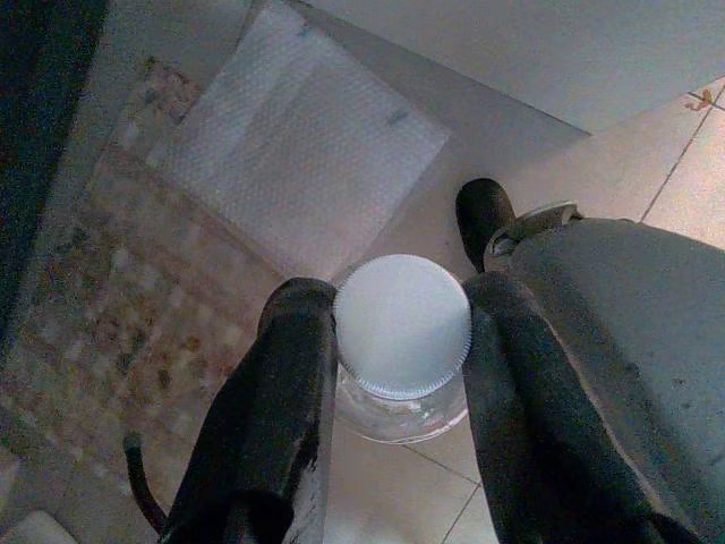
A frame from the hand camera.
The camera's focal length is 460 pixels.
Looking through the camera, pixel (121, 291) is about 70cm away.
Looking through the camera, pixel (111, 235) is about 69cm away.
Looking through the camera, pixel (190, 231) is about 66cm away.
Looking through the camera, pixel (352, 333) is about 9cm away.
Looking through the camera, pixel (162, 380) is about 71cm away.
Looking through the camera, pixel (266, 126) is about 61cm away.
